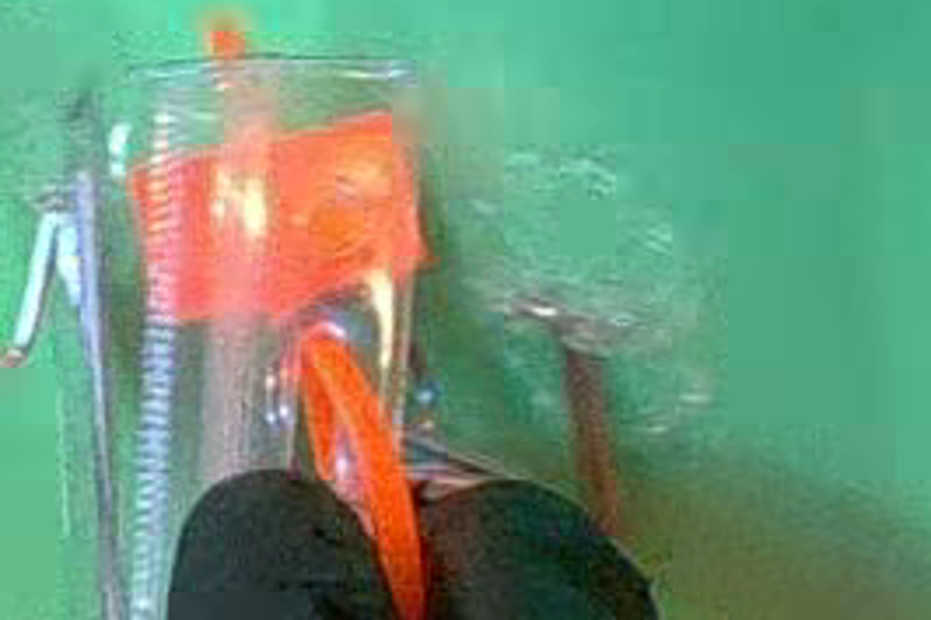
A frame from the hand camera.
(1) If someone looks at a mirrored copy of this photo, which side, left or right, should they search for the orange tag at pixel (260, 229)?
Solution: right
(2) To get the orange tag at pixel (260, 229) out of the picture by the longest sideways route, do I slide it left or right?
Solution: right
